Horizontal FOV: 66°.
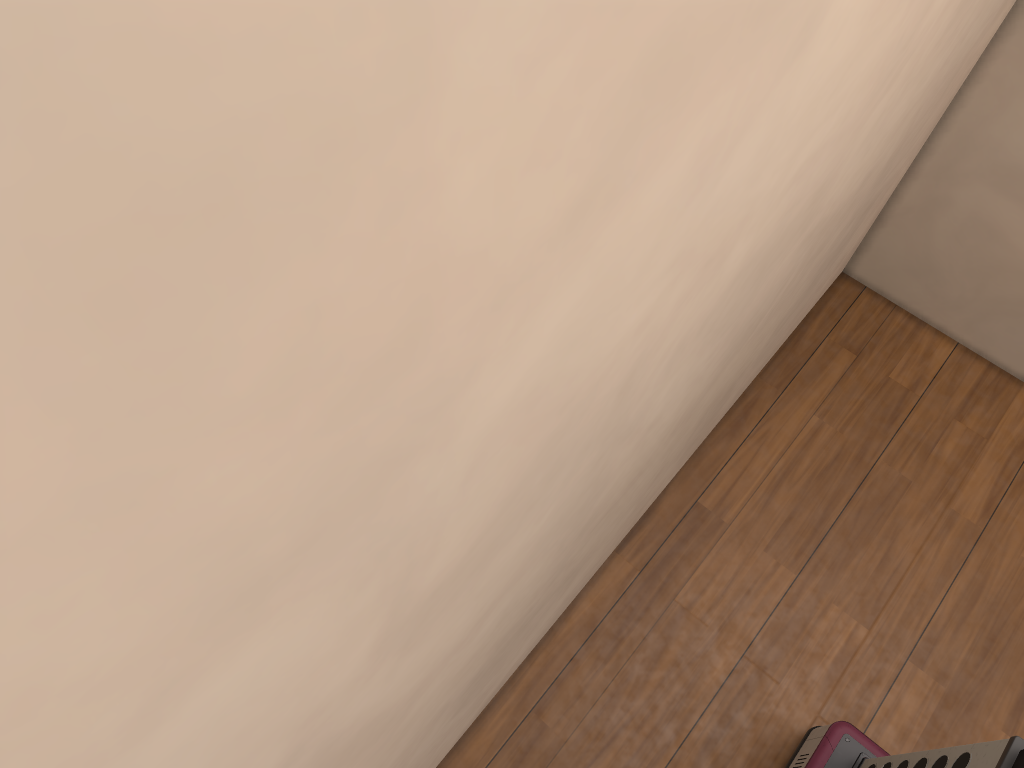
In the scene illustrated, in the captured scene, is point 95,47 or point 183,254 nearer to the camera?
point 95,47

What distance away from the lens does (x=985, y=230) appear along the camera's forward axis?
7.833ft

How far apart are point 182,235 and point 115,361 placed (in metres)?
0.05

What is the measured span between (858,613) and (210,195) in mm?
2429

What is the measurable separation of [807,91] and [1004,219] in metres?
1.91

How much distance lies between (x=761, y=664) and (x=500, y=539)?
1577mm

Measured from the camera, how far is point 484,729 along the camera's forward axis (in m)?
2.12

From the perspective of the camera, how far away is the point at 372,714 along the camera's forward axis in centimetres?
97.8

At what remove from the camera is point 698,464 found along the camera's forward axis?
2506 mm

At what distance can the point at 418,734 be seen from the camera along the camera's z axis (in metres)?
1.42

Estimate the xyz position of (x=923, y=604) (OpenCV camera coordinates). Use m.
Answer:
(1.205, 0.646, 2.308)

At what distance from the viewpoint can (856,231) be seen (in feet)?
7.61

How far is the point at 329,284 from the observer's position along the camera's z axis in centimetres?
33.9

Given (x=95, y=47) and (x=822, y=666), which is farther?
(x=822, y=666)

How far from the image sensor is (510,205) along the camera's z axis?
16.90 inches

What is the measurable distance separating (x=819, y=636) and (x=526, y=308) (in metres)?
2.07

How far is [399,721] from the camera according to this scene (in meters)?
1.17

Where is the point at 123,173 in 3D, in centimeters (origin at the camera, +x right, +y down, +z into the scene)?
(-11.0, -6.0, 22.4)

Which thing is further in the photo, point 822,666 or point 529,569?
point 822,666

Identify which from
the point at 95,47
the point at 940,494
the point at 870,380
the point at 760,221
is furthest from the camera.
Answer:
the point at 870,380

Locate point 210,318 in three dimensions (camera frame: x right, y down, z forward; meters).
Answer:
(-0.111, -0.024, 0.291)

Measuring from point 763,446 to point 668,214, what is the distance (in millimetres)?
2011

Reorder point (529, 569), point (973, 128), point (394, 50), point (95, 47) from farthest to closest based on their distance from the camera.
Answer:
point (973, 128)
point (529, 569)
point (394, 50)
point (95, 47)
